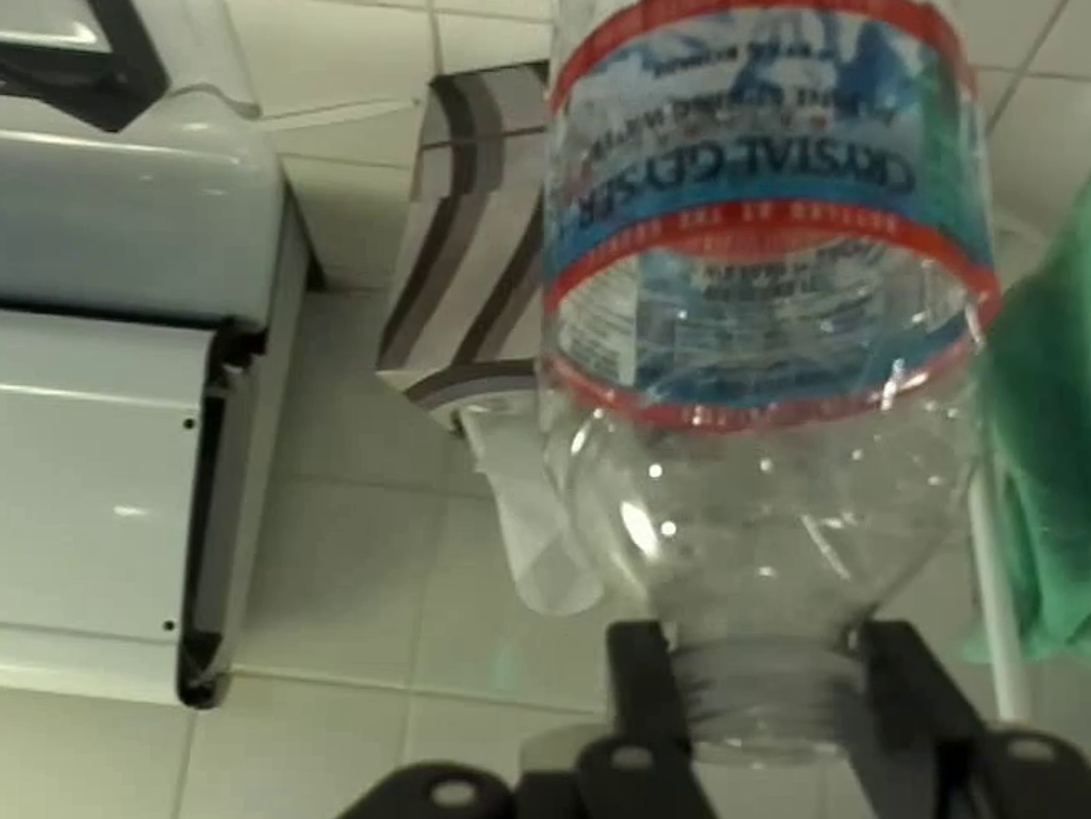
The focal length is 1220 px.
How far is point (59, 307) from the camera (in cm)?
58.8
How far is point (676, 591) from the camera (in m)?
0.157
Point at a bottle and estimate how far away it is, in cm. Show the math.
Pixel: (766, 127)
Edge pixels: (542, 345), (979, 351)
Size in pixels = √((979 − 542)² + (351 − 345)²) = 437 px
Actual size ≈ 5.7 cm
Distance = focal length × actual size ÷ size in pixels = 1220 × 5.7 ÷ 437 = 15.9 cm
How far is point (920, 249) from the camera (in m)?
0.152
